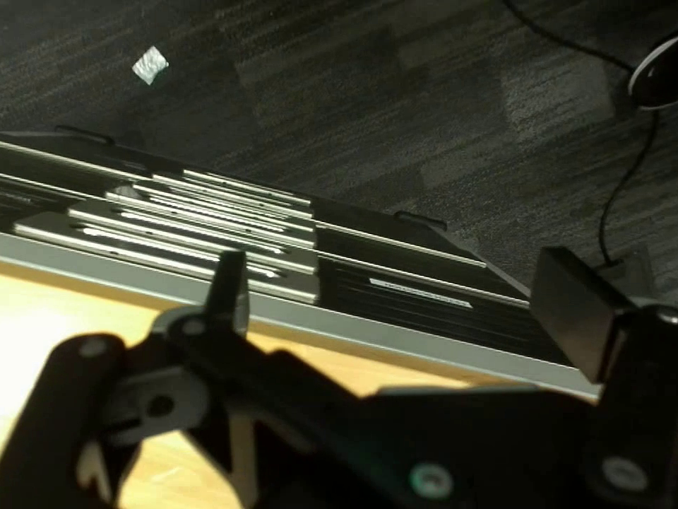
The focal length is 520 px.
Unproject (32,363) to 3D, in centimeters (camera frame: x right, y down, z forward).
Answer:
(-15.7, 5.6, 25.9)

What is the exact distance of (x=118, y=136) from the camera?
3.440 feet

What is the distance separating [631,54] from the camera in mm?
1063

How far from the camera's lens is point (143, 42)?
3.305 feet

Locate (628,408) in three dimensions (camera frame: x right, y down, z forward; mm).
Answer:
(47, 25, 86)

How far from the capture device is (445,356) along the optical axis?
300mm

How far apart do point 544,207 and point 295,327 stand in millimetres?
983

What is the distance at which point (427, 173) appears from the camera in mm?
1102

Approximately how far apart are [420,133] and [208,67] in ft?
1.49

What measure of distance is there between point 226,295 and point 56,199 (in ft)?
1.14

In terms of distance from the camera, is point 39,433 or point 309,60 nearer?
point 39,433

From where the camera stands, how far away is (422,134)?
1082 mm

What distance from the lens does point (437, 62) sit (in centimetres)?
104.8

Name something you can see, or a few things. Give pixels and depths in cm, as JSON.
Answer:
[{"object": "shoe", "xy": [674, 73], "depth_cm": 99.2}]

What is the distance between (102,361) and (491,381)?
0.24 m

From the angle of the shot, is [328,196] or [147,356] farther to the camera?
[328,196]

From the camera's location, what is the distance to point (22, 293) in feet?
0.82

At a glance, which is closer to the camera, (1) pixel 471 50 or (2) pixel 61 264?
(2) pixel 61 264
